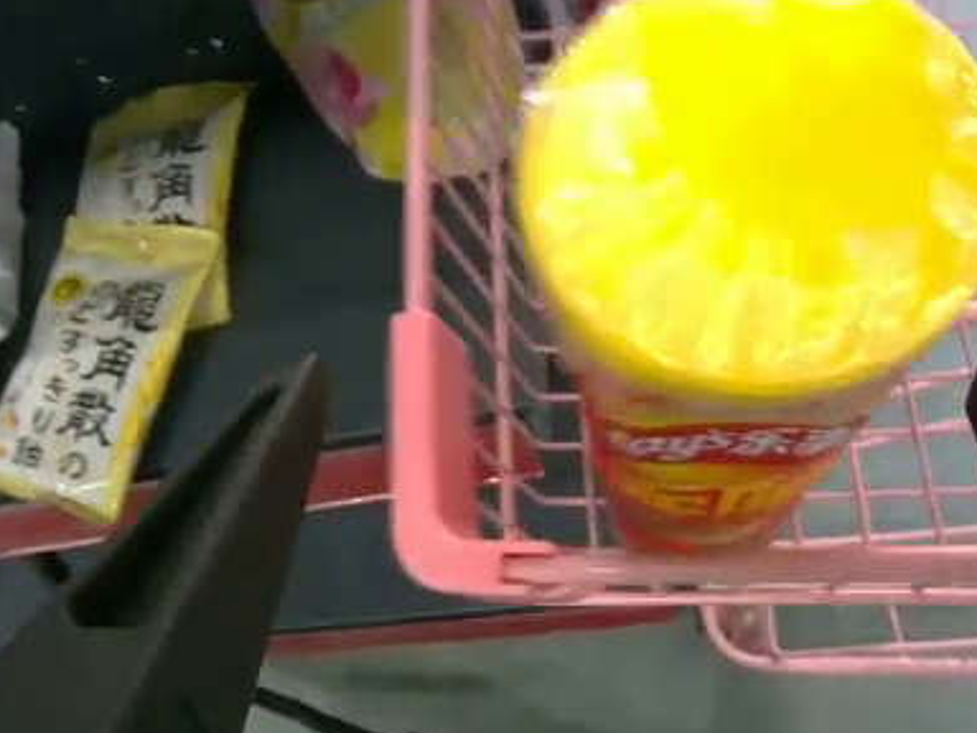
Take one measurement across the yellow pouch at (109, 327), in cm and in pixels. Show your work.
Real span ≈ 18.5 cm
Edges: (44, 501), (148, 224)
Span in the image = √((148 - 44)² + (501 - 224)²) = 296 px
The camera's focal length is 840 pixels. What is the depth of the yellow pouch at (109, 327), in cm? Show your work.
Distance = focal length · real span / span in the image = 840 · 18.5 / 296 = 52.5 cm
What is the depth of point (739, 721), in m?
0.839
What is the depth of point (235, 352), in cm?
51.7
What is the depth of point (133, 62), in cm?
56.8
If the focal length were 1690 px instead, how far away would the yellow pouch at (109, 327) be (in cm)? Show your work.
Distance = focal length · real span / span in the image = 1690 · 18.5 / 296 = 105.6 cm
